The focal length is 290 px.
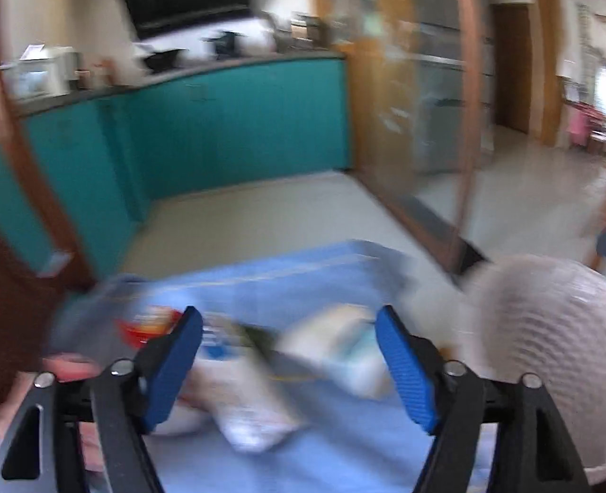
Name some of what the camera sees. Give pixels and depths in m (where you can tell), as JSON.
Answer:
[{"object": "blue tablecloth", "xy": [252, 476], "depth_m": 0.169}, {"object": "white wrapper", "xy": [247, 405], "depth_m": 0.194}, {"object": "pale mesh basket", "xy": [560, 358]}, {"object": "red wrapper", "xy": [146, 327], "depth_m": 0.277}]

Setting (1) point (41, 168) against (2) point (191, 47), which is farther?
(2) point (191, 47)

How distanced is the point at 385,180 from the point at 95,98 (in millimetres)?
1446

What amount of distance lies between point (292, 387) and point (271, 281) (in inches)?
6.06

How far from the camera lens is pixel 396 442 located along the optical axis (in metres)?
0.179

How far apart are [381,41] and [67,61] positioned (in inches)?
55.64

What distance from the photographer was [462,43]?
0.590 metres

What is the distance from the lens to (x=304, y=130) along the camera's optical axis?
1634mm

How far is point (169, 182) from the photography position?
63.32 inches

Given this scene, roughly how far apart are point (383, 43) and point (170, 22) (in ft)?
4.699

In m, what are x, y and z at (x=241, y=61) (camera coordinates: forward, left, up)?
(1.341, 0.329, 1.012)

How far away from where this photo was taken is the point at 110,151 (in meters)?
1.087

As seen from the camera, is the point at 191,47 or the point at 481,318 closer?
the point at 481,318

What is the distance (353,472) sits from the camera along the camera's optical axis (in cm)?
16.4

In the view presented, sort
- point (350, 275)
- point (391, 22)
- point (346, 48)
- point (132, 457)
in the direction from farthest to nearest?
point (346, 48)
point (391, 22)
point (350, 275)
point (132, 457)

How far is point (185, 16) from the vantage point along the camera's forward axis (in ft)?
4.497

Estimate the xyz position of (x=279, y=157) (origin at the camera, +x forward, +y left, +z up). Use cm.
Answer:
(169.5, 13.9, 53.5)

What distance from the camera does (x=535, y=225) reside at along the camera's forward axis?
4.003 ft
